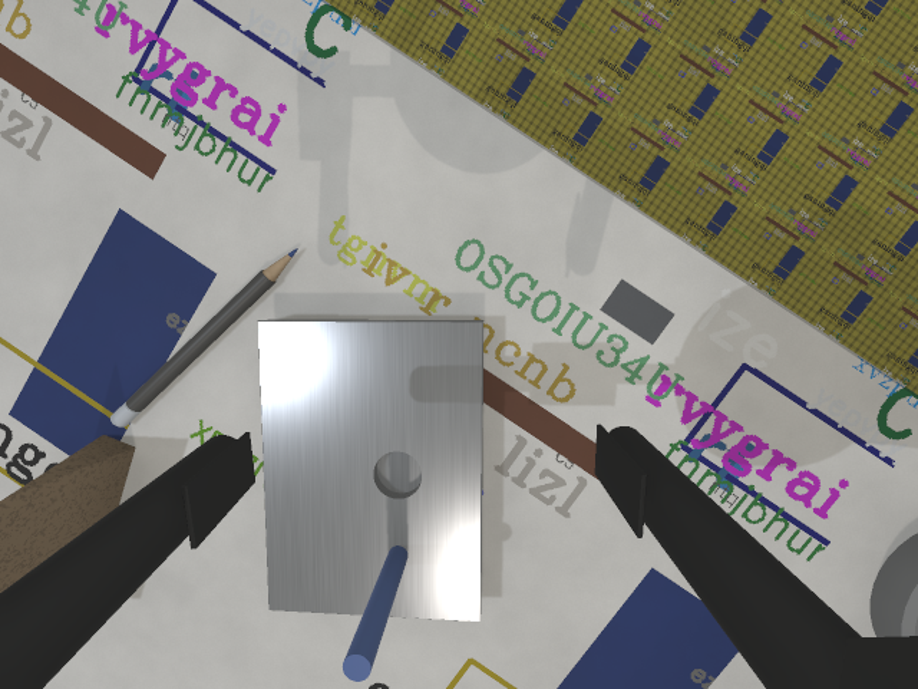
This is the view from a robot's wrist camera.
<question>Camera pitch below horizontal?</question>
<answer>83 deg.</answer>
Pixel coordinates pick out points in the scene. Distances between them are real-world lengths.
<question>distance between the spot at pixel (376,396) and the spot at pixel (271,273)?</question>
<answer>8.3 cm.</answer>
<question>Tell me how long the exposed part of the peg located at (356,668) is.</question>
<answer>6.8 cm.</answer>
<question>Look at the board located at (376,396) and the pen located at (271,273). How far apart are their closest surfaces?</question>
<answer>1.3 cm.</answer>
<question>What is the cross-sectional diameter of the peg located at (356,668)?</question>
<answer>1.0 cm.</answer>
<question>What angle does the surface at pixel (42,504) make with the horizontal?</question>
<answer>90 deg.</answer>
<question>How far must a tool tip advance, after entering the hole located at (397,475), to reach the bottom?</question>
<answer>0.7 cm.</answer>
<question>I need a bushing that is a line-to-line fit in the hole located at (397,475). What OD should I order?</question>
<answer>2.4 cm.</answer>
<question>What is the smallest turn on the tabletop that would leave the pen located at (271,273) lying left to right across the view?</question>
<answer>41 deg.</answer>
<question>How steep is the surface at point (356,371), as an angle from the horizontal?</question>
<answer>0 deg.</answer>
